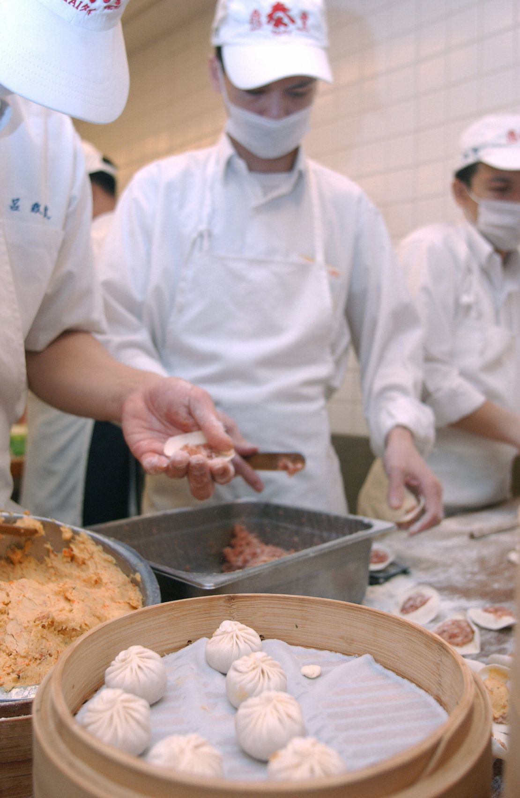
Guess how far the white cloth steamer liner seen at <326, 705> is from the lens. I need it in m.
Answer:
It's roughly 0.611 m from the lens.
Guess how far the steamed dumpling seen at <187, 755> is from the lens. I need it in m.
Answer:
It's roughly 0.538 m from the lens.
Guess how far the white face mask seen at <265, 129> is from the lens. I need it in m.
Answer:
It's roughly 1.367 m from the lens.
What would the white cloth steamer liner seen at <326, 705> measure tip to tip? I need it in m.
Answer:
Estimated 0.251 m.
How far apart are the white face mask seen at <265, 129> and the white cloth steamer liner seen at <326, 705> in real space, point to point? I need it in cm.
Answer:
Straight line: 99.2 cm.
